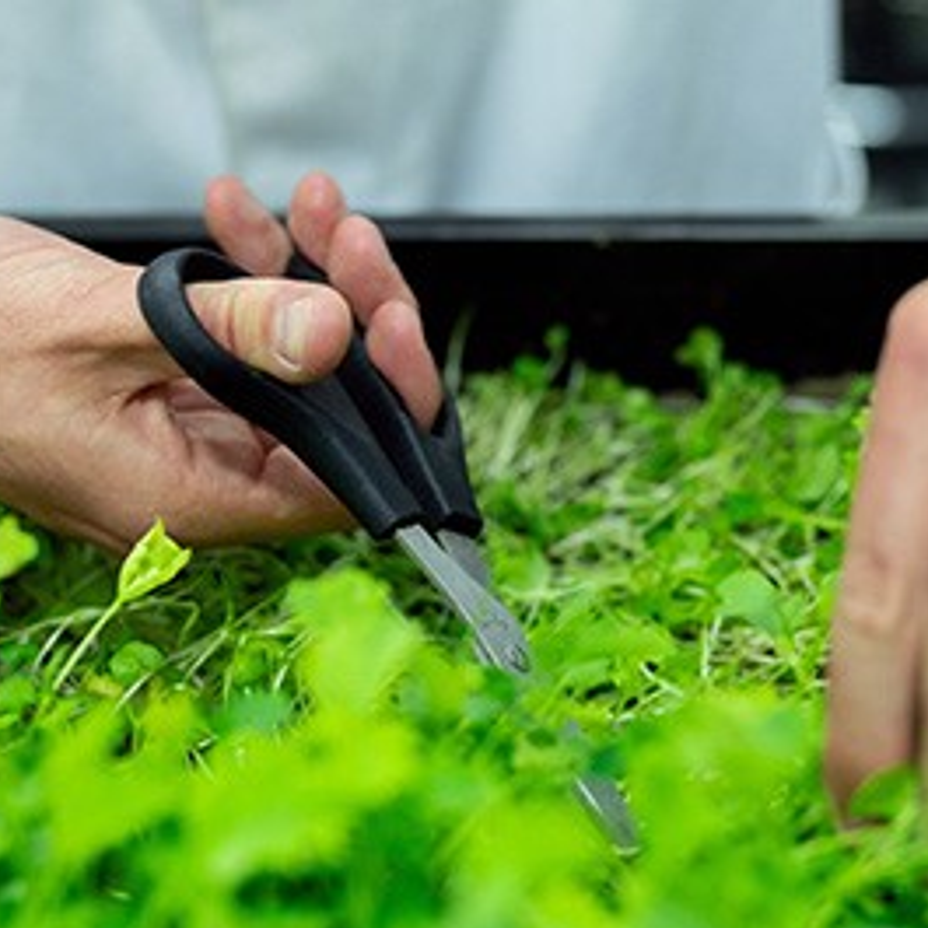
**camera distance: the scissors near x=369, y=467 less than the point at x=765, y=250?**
Yes

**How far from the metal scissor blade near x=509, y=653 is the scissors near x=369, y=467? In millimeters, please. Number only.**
50

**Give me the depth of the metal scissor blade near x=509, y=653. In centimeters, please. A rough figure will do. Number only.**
63

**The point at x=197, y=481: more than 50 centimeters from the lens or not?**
Yes

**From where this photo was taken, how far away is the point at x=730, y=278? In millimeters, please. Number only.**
780

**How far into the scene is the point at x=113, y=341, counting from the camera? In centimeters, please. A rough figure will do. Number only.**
64

